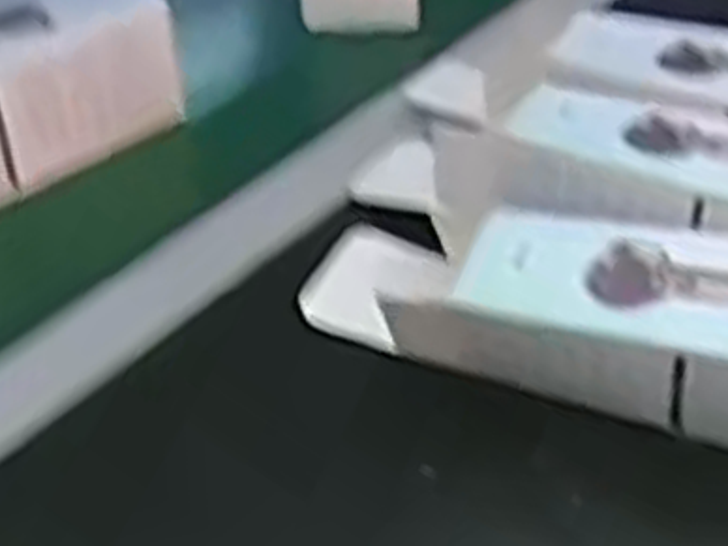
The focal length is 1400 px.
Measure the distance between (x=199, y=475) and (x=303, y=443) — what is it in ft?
0.128

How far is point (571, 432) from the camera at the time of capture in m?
0.495

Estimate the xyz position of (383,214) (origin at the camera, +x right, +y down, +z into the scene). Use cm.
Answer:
(0.8, -2.4, 58.6)

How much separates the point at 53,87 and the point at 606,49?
23.7 cm

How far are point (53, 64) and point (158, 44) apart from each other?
0.179ft

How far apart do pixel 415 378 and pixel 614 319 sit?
9.2 cm

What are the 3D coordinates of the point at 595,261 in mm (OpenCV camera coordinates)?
(79, -4, 476)

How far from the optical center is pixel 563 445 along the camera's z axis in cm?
49.1

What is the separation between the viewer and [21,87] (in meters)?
0.612

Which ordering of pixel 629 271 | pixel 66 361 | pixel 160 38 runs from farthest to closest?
pixel 160 38, pixel 66 361, pixel 629 271

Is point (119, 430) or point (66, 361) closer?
point (119, 430)

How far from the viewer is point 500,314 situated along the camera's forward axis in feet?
1.531

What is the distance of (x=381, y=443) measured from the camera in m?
0.491

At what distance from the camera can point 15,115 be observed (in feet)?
2.018

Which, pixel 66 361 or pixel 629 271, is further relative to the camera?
pixel 66 361

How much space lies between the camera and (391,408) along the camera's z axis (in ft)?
1.660

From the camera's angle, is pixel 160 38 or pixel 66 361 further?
pixel 160 38

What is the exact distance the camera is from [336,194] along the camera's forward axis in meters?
0.616

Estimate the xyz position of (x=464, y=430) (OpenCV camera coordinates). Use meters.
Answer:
(0.035, 0.056, 0.492)

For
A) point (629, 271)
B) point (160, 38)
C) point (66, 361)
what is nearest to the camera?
point (629, 271)

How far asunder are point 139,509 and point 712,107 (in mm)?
268

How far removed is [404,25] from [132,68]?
0.158 m

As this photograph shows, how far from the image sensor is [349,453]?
1.603 ft
